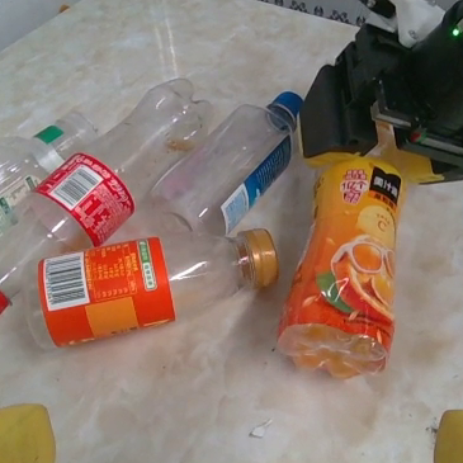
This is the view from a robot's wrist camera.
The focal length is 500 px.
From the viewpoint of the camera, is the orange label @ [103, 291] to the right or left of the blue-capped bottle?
left
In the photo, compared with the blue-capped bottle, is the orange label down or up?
down
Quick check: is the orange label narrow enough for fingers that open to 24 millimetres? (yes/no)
no
